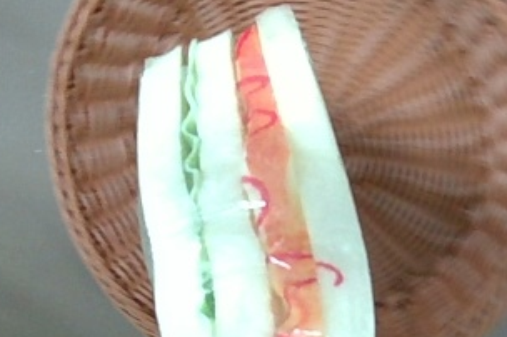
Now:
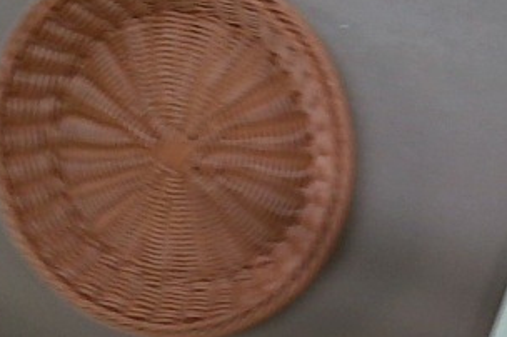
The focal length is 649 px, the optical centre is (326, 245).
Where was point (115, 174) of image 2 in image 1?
hidden
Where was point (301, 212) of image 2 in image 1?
[462, 243]
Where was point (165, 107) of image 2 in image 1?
hidden
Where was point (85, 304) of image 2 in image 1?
out of view
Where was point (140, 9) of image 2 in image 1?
out of view
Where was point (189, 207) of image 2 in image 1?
hidden
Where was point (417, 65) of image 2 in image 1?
out of view
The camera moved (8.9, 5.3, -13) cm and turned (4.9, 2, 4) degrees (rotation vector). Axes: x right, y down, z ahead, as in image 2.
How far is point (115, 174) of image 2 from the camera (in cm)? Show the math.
Match in image 1: hidden, so can't triangulate
Depth ≈ 54.2 cm
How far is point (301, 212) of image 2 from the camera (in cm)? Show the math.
Match in image 1: (462, 243)
Lens distortion: small
Without the rotation = (462, 243) rotated by (-4.9, -2, -4) degrees = (440, 290)
Disparity in x = 440 - 301 = 139 px
Pixels from centre = 440 - 326 = 114 px
Depth = (focal length × move right - pixels from centre × move ahead) / disparity = (649 × 8.9 - 114 × (-13)) / 139 = (5776.1 - (-1482)) / 139 = 7258.1 / 139 = 52.2 cm
